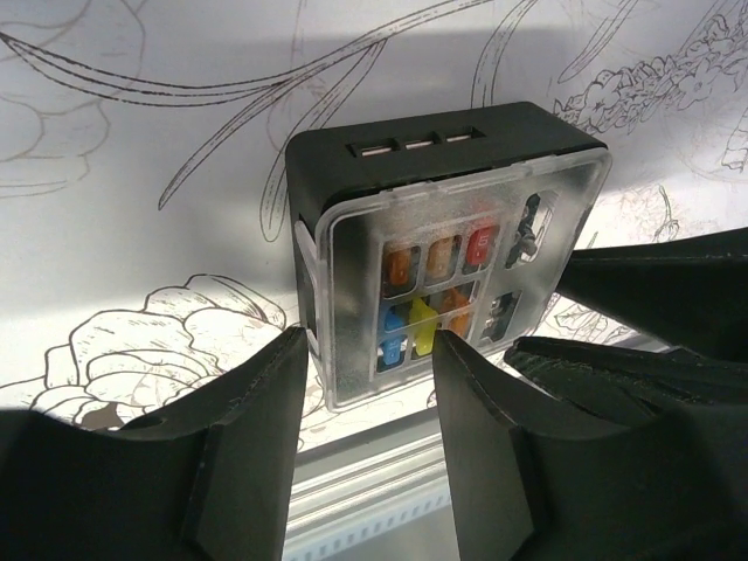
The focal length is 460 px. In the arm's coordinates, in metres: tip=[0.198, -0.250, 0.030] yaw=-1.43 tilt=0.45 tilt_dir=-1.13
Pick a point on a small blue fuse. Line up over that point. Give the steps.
Small blue fuse: pixel (390, 345)
Spot straight below the gripper: (355, 337)
Gap right in the picture ≈ 0.008 m
Gap up in the picture ≈ 0.002 m
Picture right, in the arm's axes = (cos(yaw), sin(yaw)) = (cos(-1.43), sin(-1.43)) = (0.140, -0.990)
Picture up, in the arm's axes = (-sin(yaw), cos(yaw)) = (0.990, 0.140)
Move = gap right × picture right + gap up × picture up = 0.008 × (0.140, -0.990) + 0.002 × (0.990, 0.140) = (0.003, -0.008) m
New position = tip + move = (0.198, -0.250) + (0.003, -0.008) = (0.201, -0.258) m
Length of the move = √(0.003² + (-0.008)²) = 0.009 m
Lined up to begin with (within 0.02 m)? 0.009 < 0.02, so yes
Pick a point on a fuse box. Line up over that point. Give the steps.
Fuse box: pixel (440, 221)
Spot straight below the gripper: (355, 337)
Gap right in the picture ≈ 0.021 m
Gap up in the picture ≈ 0.047 m
Picture right, in the arm's axes = (cos(yaw), sin(yaw)) = (cos(-1.43), sin(-1.43)) = (0.140, -0.990)
Picture up, in the arm's axes = (-sin(yaw), cos(yaw)) = (0.990, 0.140)
Move = gap right × picture right + gap up × picture up = 0.021 × (0.140, -0.990) + 0.047 × (0.990, 0.140) = (0.049, -0.014) m
New position = tip + move = (0.198, -0.250) + (0.049, -0.014) = (0.247, -0.264) m
Length of the move = √(0.049² + (-0.014)²) = 0.051 m
Lined up to begin with (within 0.02 m)? 0.051 ≥ 0.02, so no
